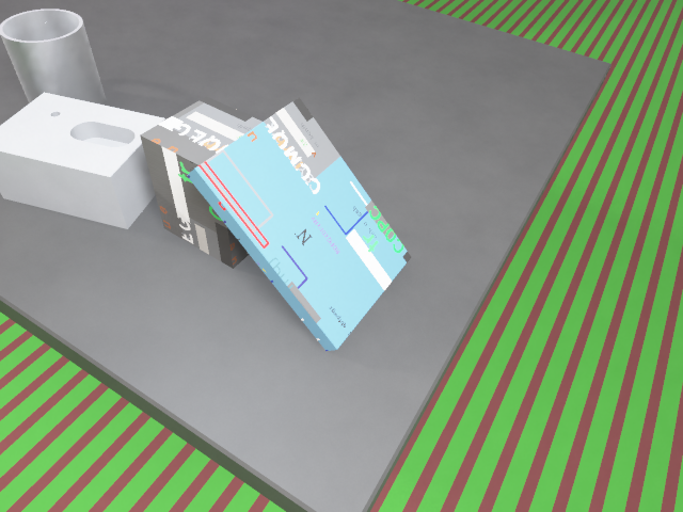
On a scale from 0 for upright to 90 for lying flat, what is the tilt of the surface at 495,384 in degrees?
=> 90 deg
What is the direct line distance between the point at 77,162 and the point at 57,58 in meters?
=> 0.144 metres
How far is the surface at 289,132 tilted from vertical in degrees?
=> 48 deg
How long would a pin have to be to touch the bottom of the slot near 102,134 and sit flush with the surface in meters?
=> 0.015 metres
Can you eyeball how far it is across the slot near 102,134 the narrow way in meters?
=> 0.026 metres
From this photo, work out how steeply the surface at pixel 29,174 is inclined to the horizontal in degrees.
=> 90 deg
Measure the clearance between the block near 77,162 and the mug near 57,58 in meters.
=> 0.036 metres
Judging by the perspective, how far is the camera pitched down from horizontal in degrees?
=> 47 deg
